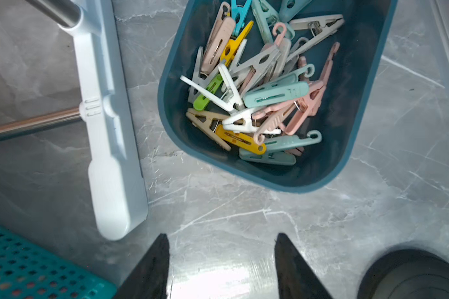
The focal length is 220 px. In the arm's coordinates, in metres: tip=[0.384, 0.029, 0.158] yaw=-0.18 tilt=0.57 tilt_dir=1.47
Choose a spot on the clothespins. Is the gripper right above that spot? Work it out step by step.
Clothespins: pixel (257, 77)
Where the gripper would land: (229, 186)
Error right in the image ≈ 0.027 m
Error up in the image ≈ 0.104 m
Image right, in the arm's axes = (cos(yaw), sin(yaw)) = (cos(-0.18), sin(-0.18)) = (0.984, -0.179)
Image up, in the arm's axes = (-sin(yaw), cos(yaw)) = (0.179, 0.984)
Move = error right × image right + error up × image up = 0.027 × (0.984, -0.179) + 0.104 × (0.179, 0.984) = (0.045, 0.098) m
Goal = tip + move = (0.384, 0.029) + (0.045, 0.098) = (0.429, 0.127) m
Length of the move = √(0.045² + 0.098²) = 0.108 m
Lined up (within 0.02 m)? 0.108 ≥ 0.02, so no
